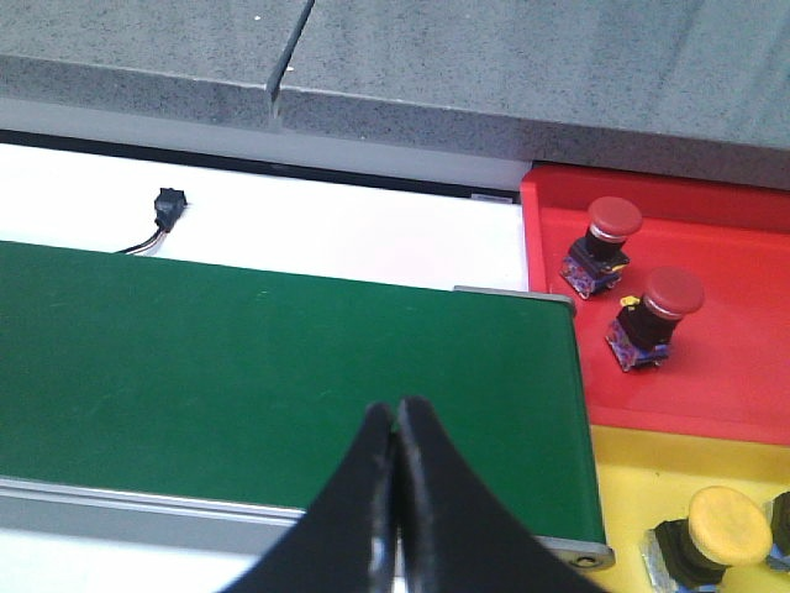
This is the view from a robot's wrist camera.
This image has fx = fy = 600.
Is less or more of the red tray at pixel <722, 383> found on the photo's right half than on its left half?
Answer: more
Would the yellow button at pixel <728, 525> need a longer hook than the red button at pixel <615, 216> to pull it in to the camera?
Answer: no
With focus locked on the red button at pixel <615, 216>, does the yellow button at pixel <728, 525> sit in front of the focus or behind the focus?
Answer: in front of the focus
